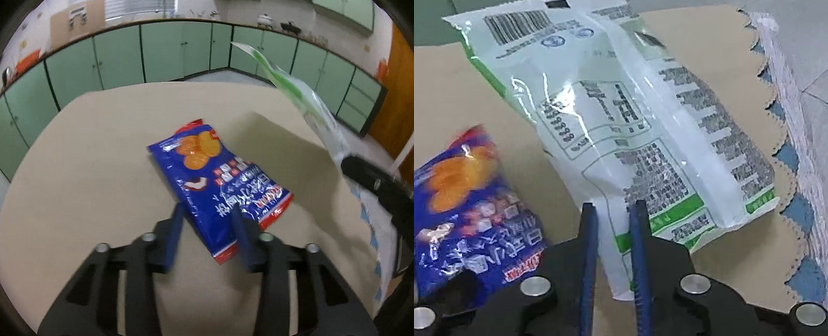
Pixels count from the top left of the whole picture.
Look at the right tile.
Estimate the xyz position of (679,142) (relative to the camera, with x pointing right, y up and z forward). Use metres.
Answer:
(0.023, 0.010, 0.148)

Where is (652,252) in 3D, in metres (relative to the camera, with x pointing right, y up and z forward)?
(0.009, -0.023, 0.098)

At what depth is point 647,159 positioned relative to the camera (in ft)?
0.45

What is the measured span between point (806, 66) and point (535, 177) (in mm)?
1068

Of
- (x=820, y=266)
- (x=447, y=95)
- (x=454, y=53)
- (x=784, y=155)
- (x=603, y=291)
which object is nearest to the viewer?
(x=820, y=266)

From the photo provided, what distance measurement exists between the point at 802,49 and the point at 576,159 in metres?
1.21

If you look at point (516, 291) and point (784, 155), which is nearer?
point (516, 291)

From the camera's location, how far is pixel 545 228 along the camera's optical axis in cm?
20.4

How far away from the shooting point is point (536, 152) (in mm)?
250

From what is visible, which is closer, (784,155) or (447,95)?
(784,155)

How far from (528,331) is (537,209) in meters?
0.15

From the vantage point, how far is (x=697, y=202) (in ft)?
0.47

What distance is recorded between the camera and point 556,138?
133 millimetres

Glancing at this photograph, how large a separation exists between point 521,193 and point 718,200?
5.00 inches

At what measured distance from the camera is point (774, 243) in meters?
0.17

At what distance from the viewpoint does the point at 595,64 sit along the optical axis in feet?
0.50

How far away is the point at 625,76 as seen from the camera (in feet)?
0.50

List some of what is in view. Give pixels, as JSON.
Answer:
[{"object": "blue bag", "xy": [471, 207]}]
